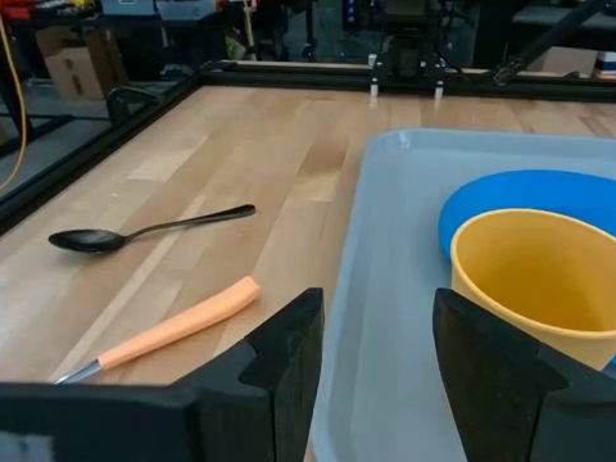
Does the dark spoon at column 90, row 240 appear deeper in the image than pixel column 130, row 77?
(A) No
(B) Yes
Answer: A
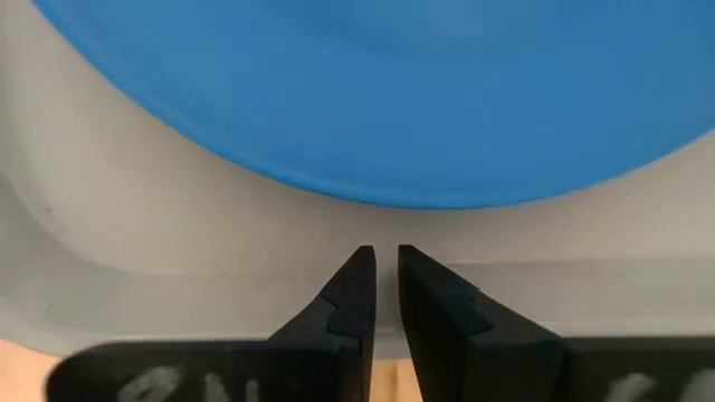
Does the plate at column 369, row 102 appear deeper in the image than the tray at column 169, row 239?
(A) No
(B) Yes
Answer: A
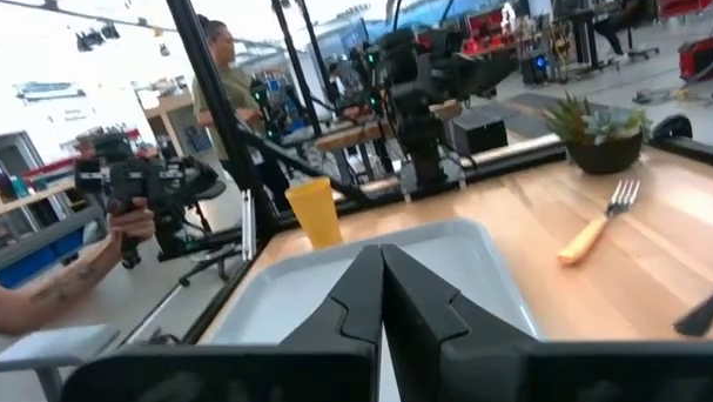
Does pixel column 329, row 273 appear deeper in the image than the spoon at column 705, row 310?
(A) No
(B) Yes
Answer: B
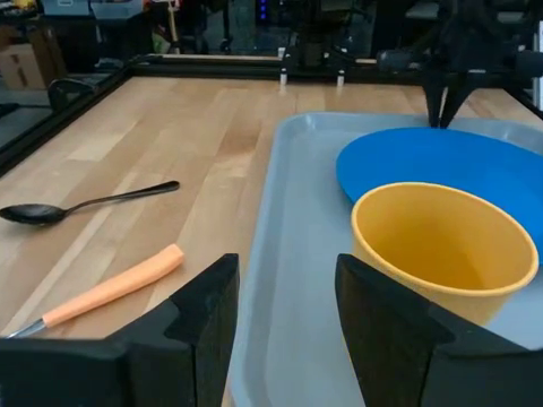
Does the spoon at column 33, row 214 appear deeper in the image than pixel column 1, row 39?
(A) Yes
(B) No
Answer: B
